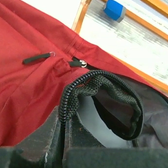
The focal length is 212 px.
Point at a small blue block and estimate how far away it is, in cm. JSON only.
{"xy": [114, 9], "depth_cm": 51.7}
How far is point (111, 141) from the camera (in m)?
0.391
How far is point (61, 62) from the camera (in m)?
0.367
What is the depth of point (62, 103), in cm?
12.2
